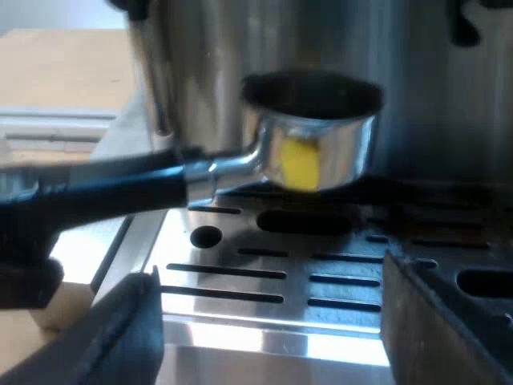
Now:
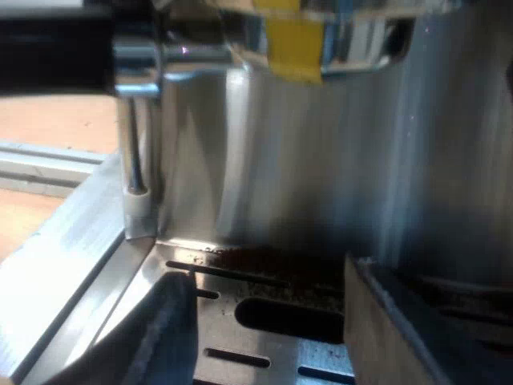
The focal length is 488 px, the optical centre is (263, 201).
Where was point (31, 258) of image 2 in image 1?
hidden
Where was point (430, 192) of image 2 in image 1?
[405, 108]
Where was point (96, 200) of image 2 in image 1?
[121, 148]
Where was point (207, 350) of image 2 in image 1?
[238, 250]
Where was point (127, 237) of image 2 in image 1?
hidden
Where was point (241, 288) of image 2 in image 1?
[258, 203]
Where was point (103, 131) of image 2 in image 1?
[105, 91]
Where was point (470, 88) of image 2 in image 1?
[430, 18]
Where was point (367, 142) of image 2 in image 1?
[351, 71]
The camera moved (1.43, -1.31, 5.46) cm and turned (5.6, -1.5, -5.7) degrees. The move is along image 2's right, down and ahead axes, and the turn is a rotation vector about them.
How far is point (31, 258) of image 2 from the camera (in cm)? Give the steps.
Match in image 1: hidden, so can't triangulate
Depth ≈ 27.5 cm
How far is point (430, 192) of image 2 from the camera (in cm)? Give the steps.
Match in image 1: (405, 108)
Lens distortion: small
With the camera's turn undone = (405, 108) rotated by (-5.6, 1.5, 5.7) degrees = (423, 171)
Shift in y = 171 − 192 = -21 px
Pixels from centre = 171 − 201 = -30 px
Depth = (focal length × move down − pixels from centre × move ahead) ÷ shift = (488 × (-1.31) − (-30) × 5.46) ÷ (-21) = (-639.28 − (-163.8)) ÷ (-21) = -475.48 ÷ (-21) = 22.6 cm
